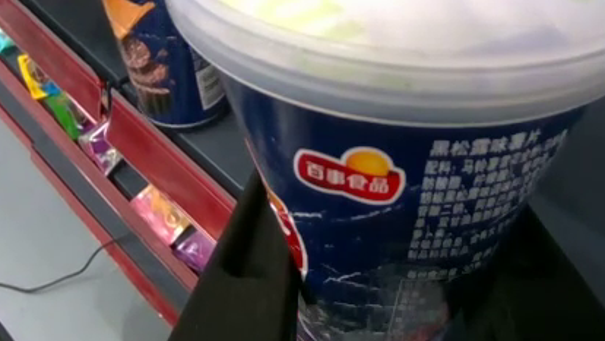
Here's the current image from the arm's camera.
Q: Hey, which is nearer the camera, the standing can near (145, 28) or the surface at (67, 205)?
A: The standing can near (145, 28) is closer to the camera.
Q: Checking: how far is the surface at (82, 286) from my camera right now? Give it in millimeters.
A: Its depth is about 1231 millimeters.
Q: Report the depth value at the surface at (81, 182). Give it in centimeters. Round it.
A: I'd say 129 centimeters.
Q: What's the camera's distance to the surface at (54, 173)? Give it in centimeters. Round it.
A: That's 131 centimeters.
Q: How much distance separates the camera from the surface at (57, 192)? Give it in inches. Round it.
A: Estimated at 53 inches.
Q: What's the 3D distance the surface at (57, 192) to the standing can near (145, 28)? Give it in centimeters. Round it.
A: They're about 121 centimeters apart.
